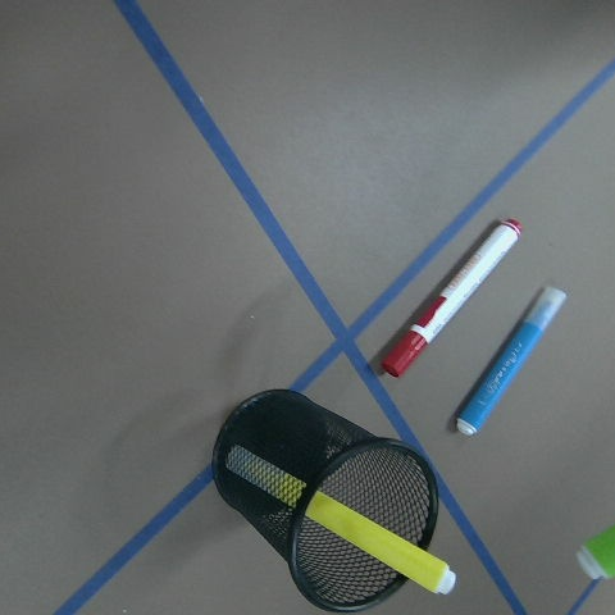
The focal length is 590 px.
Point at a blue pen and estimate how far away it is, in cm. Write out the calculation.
Position in the image: (524, 340)
Edges: (462, 433), (558, 290)
Size in the image = √((558 − 462)² + (433 − 290)²) = 172 px
True size ≈ 13.7 cm
Depth = focal length × true size / size in the image = 590 × 13.7 / 172 = 47.0 cm
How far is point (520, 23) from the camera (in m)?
0.41
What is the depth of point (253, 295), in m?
0.35
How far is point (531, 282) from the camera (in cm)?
45.0
